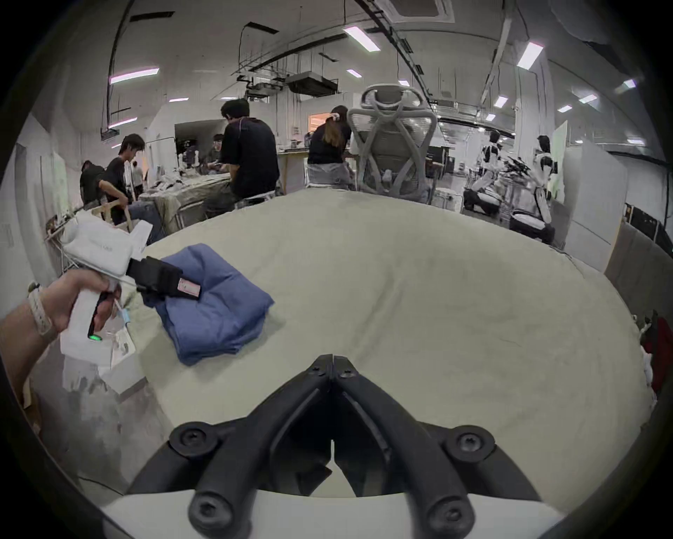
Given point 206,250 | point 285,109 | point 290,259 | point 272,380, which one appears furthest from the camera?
point 285,109

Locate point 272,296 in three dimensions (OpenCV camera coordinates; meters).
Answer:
(-0.111, 0.046, 0.333)

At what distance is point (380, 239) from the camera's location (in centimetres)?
54.0

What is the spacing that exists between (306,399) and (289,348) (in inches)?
7.42

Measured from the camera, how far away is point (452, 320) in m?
0.284

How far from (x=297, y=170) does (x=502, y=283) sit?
2.578 meters

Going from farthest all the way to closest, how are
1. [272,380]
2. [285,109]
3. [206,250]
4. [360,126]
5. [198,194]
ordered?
[285,109], [198,194], [360,126], [206,250], [272,380]

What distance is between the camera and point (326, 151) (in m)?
1.380

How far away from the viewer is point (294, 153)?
6.530 feet

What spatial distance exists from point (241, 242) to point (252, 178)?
86.3 centimetres

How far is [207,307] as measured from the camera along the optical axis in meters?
0.247

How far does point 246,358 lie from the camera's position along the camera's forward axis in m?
0.225

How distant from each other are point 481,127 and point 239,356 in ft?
26.087

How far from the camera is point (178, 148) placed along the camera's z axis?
3503 mm

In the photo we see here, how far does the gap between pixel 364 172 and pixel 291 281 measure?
3.617 ft

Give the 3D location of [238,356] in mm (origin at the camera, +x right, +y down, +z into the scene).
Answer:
(-129, 114, 226)

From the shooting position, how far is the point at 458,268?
0.418 meters

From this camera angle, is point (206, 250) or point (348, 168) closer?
point (206, 250)

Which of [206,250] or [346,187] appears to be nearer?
[206,250]

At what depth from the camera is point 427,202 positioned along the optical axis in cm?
139.4

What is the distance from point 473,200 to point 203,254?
147.17 inches

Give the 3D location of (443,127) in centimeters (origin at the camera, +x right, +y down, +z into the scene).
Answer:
(354.6, -473.6, 489.9)

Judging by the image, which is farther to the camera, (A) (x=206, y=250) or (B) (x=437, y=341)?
(A) (x=206, y=250)
